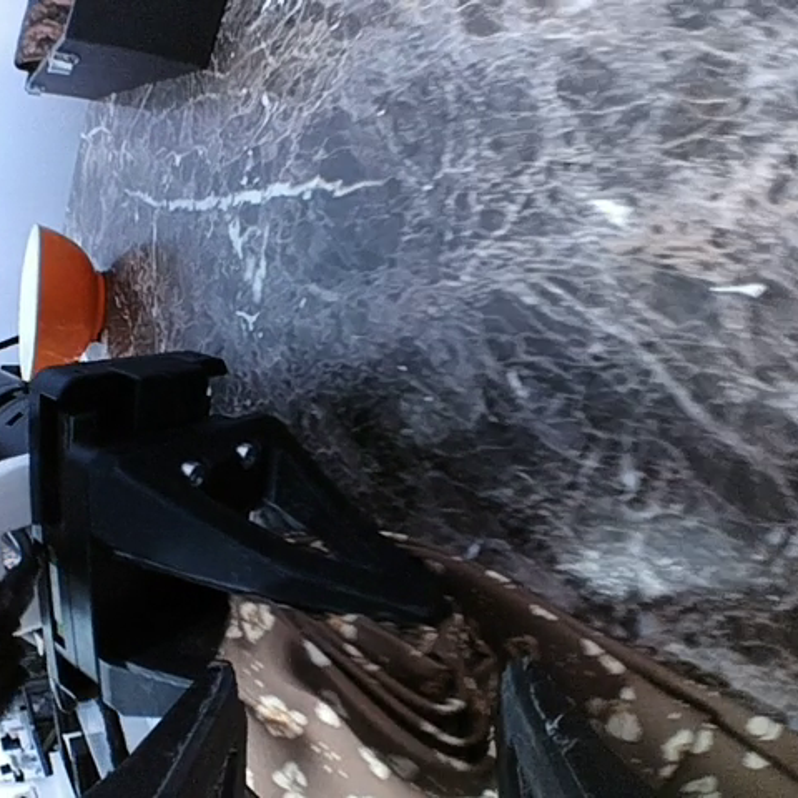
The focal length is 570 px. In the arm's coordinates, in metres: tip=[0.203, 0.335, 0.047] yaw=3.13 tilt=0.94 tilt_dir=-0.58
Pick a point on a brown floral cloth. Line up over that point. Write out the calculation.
Brown floral cloth: at (363, 707)
Where the gripper would land: (428, 664)
Error right in the picture ≈ -0.006 m
Error up in the picture ≈ -0.008 m
Picture right, in the arm's axes = (cos(yaw), sin(yaw)) = (cos(3.13), sin(3.13)) = (-1.000, 0.012)
Picture up, in the arm's axes = (-sin(yaw), cos(yaw)) = (-0.012, -1.000)
Move = error right × picture right + error up × picture up = -0.006 × (-1.000, 0.012) + (-0.008) × (-0.012, -1.000) = (0.006, 0.008) m
Target = tip + move = (0.203, 0.335) + (0.006, 0.008) = (0.209, 0.343) m
Length of the move = √(0.006² + 0.008²) = 0.010 m
Lined up before the move (within 0.02 m)? 0.010 < 0.02, so yes
